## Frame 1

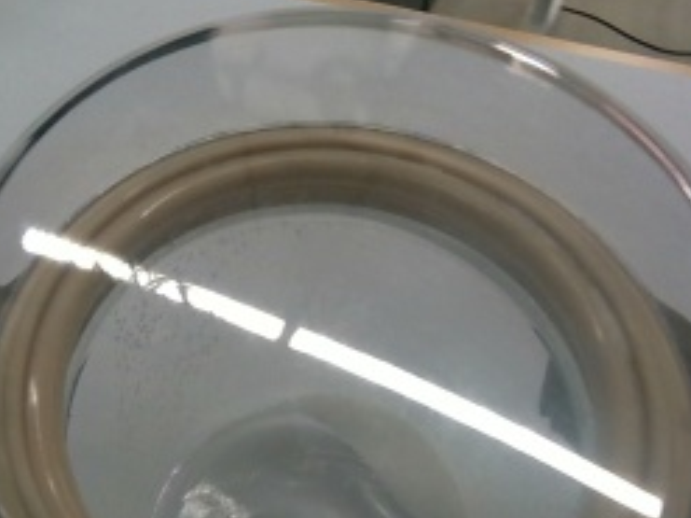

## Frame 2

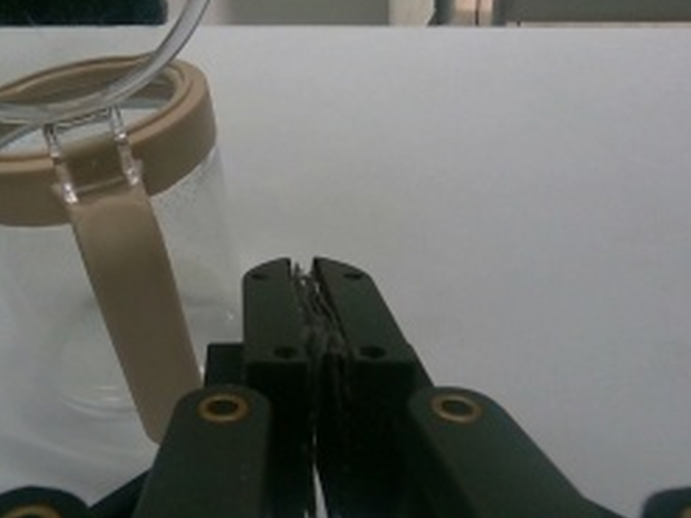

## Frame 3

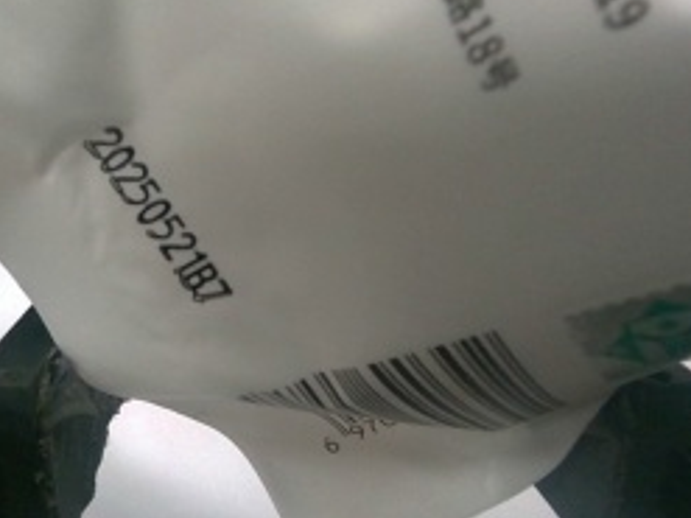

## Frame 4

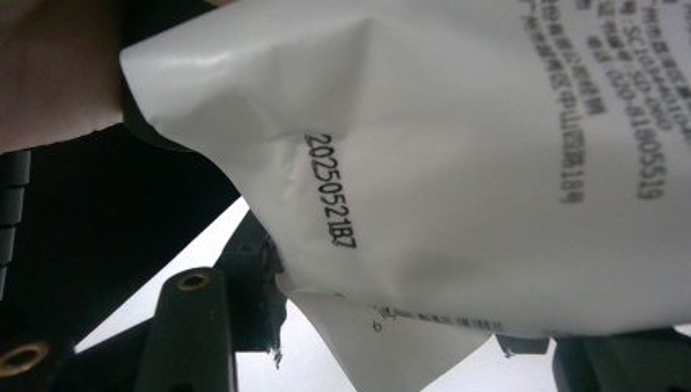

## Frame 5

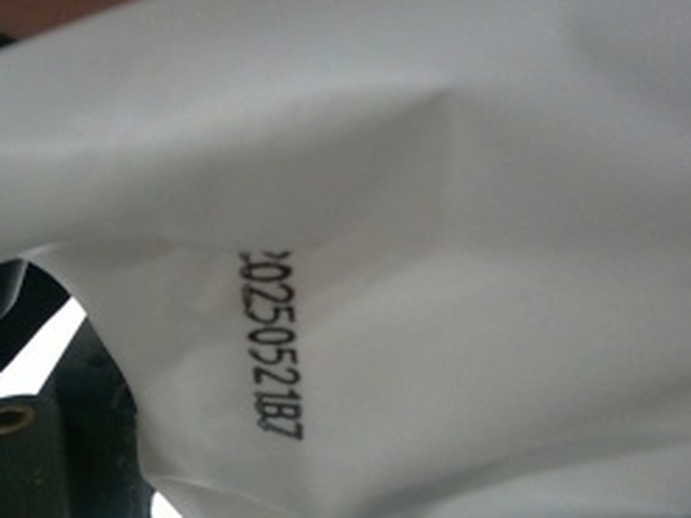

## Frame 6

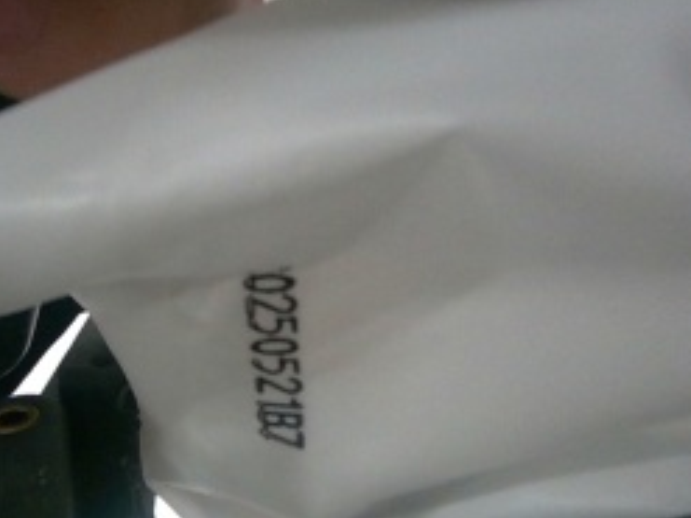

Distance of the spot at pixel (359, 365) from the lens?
roughly 61 millimeters
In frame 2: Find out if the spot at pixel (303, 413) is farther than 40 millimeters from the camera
yes
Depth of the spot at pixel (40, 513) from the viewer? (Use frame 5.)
roughly 58 millimeters
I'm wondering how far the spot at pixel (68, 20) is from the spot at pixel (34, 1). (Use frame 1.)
roughly 36 millimeters
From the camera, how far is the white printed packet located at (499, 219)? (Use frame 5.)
roughly 53 millimeters
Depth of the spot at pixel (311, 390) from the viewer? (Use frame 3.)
roughly 68 millimeters
